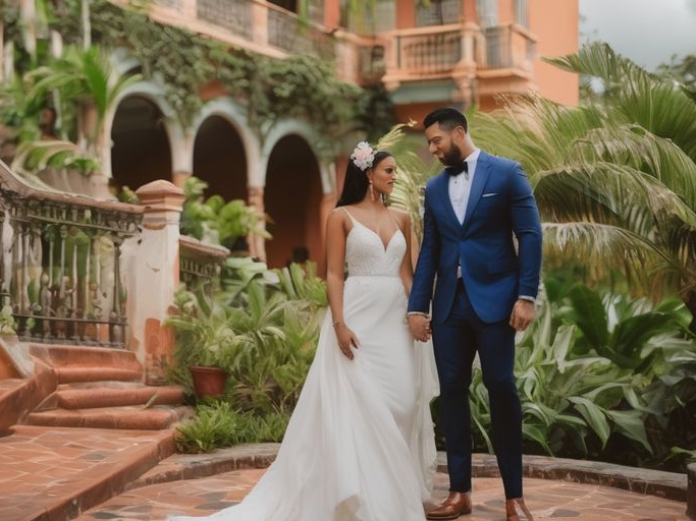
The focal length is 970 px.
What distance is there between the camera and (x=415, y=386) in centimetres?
434

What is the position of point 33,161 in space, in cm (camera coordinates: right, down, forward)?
(-384, -121, 1163)

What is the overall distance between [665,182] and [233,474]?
3743mm

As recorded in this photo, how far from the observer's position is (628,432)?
6857mm

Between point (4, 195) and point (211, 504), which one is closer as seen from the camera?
point (211, 504)

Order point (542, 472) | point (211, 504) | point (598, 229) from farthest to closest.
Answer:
point (598, 229) > point (542, 472) > point (211, 504)

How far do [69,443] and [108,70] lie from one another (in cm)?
770

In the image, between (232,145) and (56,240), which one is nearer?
(56,240)

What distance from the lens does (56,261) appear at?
877 centimetres

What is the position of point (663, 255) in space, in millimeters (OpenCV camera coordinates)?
(2382, -35, 7530)

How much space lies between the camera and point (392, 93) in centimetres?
1824

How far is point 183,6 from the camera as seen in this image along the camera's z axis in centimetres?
1523

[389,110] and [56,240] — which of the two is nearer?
[56,240]

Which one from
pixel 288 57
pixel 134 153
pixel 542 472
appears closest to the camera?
pixel 542 472

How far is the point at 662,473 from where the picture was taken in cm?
593

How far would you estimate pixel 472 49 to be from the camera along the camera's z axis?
17723mm

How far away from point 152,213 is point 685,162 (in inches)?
172

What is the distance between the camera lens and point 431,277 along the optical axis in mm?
4371

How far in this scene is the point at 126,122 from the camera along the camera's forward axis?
1812 cm

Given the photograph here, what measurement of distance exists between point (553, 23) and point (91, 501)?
17947 mm

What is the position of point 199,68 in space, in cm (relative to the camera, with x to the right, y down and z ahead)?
(-236, -305, 1531)

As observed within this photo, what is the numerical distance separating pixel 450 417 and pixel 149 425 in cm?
311

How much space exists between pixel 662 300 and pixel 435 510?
531 cm
